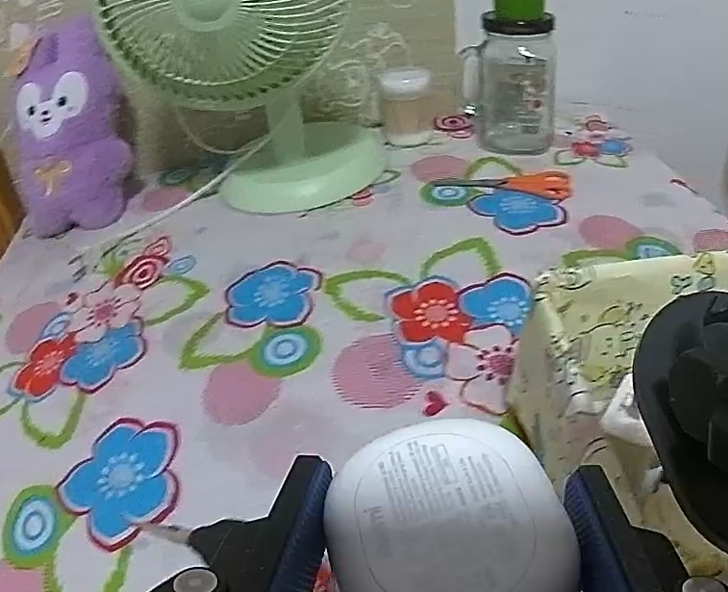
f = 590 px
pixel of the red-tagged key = red-tagged key not visible
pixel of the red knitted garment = not found
Distance (the spot at (91, 453), the spot at (115, 136)) (cm) = 36
small cup position in the image = (405, 110)
